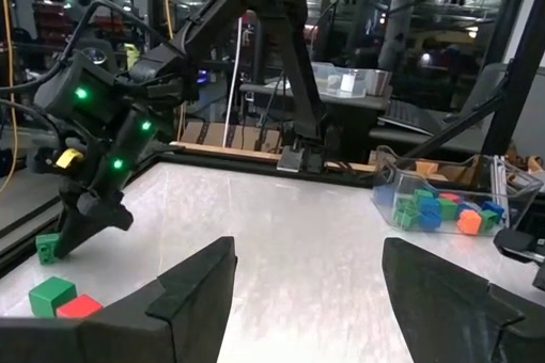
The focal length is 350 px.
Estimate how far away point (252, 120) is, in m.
1.128
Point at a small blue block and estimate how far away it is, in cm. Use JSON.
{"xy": [431, 218], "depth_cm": 59.6}
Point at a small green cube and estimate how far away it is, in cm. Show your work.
Pixel: (46, 240)
Opposite edges: (47, 234), (47, 264)
Span in pixels = 264 - 234 = 30 px
Actual span ≈ 3.8 cm
Distance = focal length · actual span / span in pixels = 350 · 3.8 / 30 = 44.3 cm
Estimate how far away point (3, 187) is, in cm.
235.7
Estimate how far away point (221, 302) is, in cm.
9.2
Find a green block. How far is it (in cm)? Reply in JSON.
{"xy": [52, 294], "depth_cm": 34.8}
